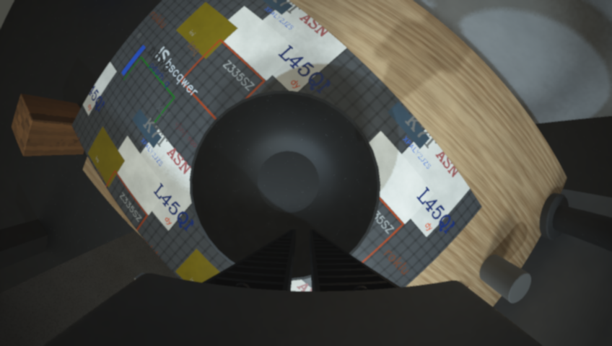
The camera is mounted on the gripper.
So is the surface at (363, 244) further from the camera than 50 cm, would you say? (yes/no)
no
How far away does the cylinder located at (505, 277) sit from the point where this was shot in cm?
24.9
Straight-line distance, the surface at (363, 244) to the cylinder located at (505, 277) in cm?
22.8
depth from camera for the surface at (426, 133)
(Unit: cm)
29.9
